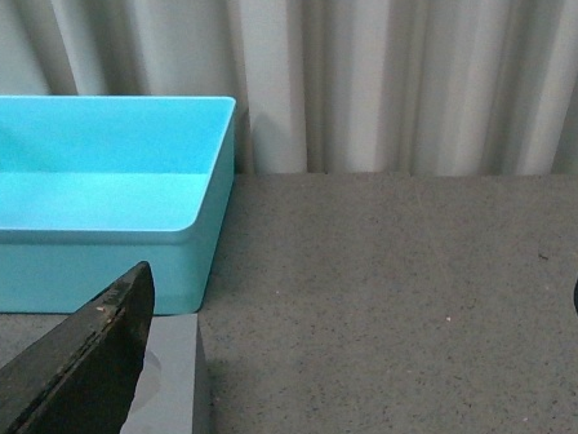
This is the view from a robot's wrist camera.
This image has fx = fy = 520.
The distance separating the square-recess gray cube @ 165,430 from the fingertips is 221 mm.
